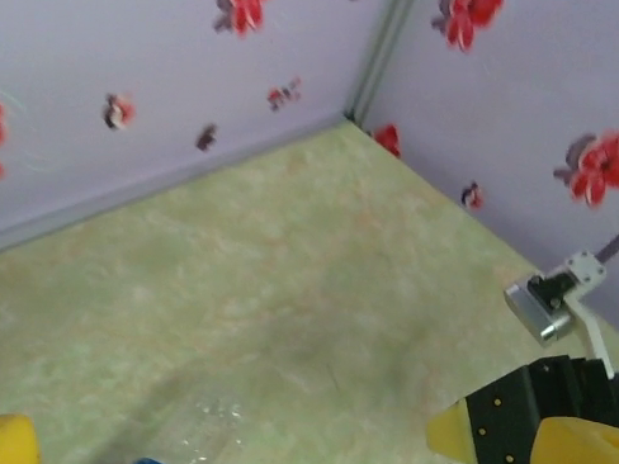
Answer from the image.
Query: Let me know the depth of the spot at pixel column 463, row 64.
Result: Estimated at 739 mm.
Query: Let me know the depth of the spot at pixel column 297, row 113.
Result: Estimated at 777 mm.
Query: Let me know the depth of the spot at pixel column 215, row 198.
Result: Estimated at 619 mm.
